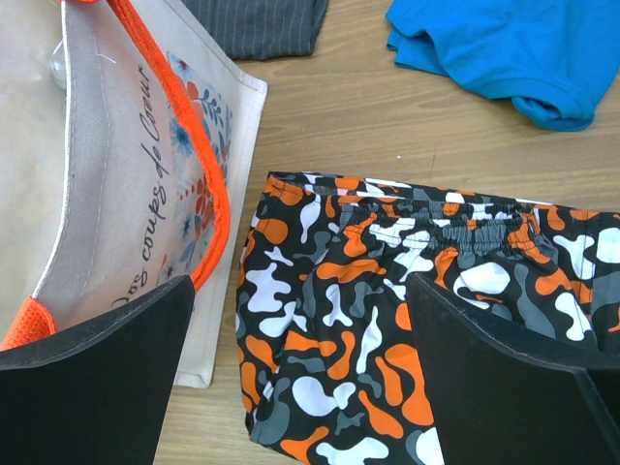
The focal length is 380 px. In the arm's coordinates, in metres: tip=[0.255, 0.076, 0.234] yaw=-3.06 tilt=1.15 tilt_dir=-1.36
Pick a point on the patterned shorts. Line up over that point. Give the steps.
Patterned shorts: pixel (332, 380)
Where the gripper would land: (368, 311)
Gap right in the image ≈ -0.035 m
Gap up in the image ≈ -0.057 m
Image right, in the arm's axes = (cos(yaw), sin(yaw)) = (cos(-3.06), sin(-3.06)) = (-0.997, -0.082)
Image up, in the arm's axes = (-sin(yaw), cos(yaw)) = (0.082, -0.997)
Move = gap right × image right + gap up × image up = -0.035 × (-0.997, -0.082) + (-0.057) × (0.082, -0.997) = (0.030, 0.060) m
Goal = tip + move = (0.255, 0.076) + (0.030, 0.060) = (0.285, 0.136) m
Length of the move = √(0.030² + 0.060²) = 0.067 m
Already lined up (within 0.02 m)? 0.067 ≥ 0.02, so no
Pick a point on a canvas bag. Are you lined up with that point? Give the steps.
Canvas bag: pixel (147, 218)
Where the gripper would land: (368, 311)
Gap right in the image ≈ -0.114 m
Gap up in the image ≈ 0.051 m
Image right, in the arm's axes = (cos(yaw), sin(yaw)) = (cos(-3.06), sin(-3.06)) = (-0.997, -0.082)
Image up, in the arm's axes = (-sin(yaw), cos(yaw)) = (0.082, -0.997)
Move = gap right × image right + gap up × image up = -0.114 × (-0.997, -0.082) + 0.051 × (0.082, -0.997) = (0.118, -0.041) m
Goal = tip + move = (0.255, 0.076) + (0.118, -0.041) = (0.373, 0.035) m
Length of the move = √(0.118² + (-0.041)²) = 0.125 m
Lined up (within 0.02 m)? 0.125 ≥ 0.02, so no
